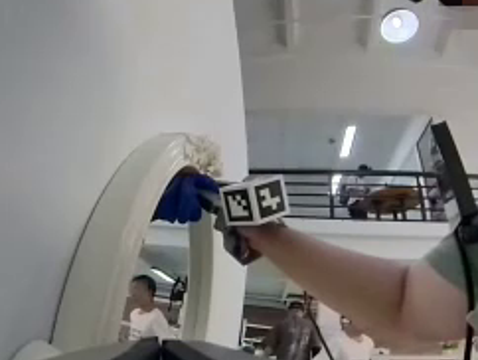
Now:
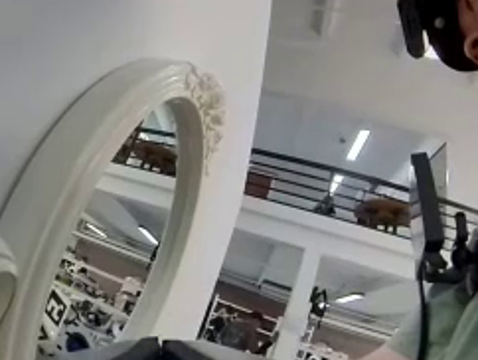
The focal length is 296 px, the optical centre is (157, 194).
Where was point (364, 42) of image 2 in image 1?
[330, 43]
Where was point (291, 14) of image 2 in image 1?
[255, 34]
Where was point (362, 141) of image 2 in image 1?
[351, 137]
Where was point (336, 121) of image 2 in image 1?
[321, 124]
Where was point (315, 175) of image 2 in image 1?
[313, 181]
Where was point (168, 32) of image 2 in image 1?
[159, 107]
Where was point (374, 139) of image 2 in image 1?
[362, 133]
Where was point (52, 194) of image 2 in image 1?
[98, 301]
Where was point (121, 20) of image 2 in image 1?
[118, 115]
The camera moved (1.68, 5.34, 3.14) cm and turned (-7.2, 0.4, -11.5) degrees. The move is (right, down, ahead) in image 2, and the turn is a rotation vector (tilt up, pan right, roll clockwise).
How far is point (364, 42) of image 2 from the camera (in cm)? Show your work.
In image 1: (330, 43)
Lens distortion: too large to triangulate
Depth ≈ 437.7 cm
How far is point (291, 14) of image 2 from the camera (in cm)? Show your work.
In image 1: (255, 34)
Lens distortion: too large to triangulate
Depth ≈ 468.4 cm
